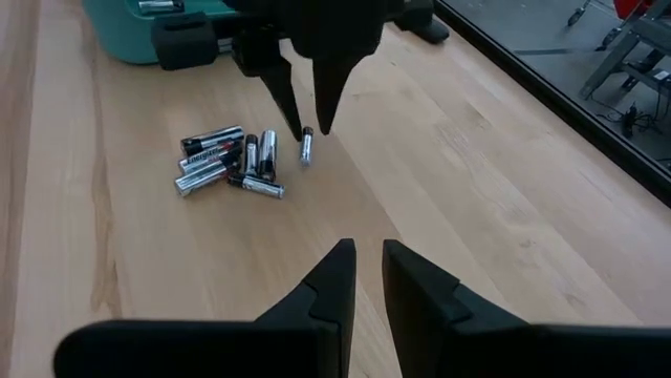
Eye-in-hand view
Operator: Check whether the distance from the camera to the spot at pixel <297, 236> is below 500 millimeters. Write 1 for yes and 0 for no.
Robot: 1
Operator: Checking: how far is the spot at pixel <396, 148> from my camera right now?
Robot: 32.8 centimeters from the camera.
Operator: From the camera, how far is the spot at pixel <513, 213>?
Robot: 30.2 centimeters.
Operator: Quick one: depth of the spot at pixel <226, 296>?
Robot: Looks like 20.8 centimeters.
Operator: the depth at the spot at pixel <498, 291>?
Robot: It's roughly 24.7 centimeters from the lens.
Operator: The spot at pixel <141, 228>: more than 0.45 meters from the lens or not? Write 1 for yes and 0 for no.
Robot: 0
